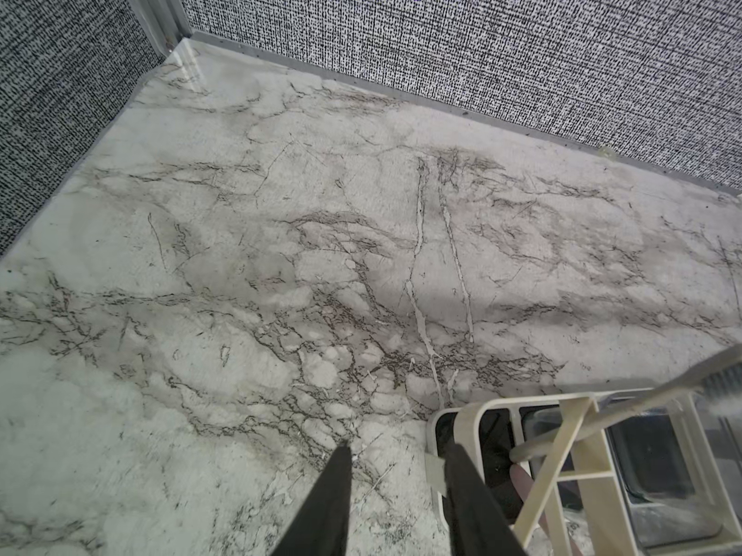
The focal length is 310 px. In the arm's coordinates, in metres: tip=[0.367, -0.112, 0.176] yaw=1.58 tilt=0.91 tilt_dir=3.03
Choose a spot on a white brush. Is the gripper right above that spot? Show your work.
White brush: pixel (738, 387)
Spot straight below the gripper: (362, 444)
Offset right in the picture ~ 0.107 m
Offset up in the picture ~ 0.019 m
Picture right, in the arm's axes = (cos(yaw), sin(yaw)) = (cos(1.58), sin(1.58)) = (-0.009, 1.000)
Picture up, in the arm's axes = (-sin(yaw), cos(yaw)) = (-1.000, -0.009)
Move = offset right * picture right + offset up * picture up = 0.107 * (-0.009, 1.000) + 0.019 * (-1.000, -0.009) = (-0.020, 0.107) m
New position = tip + move = (0.367, -0.112) + (-0.020, 0.107) = (0.347, -0.005) m
Length of the move = sqrt((-0.020)**2 + 0.107**2) = 0.109 m
Lined up (within 0.02 m)? 0.109 >= 0.02, so no
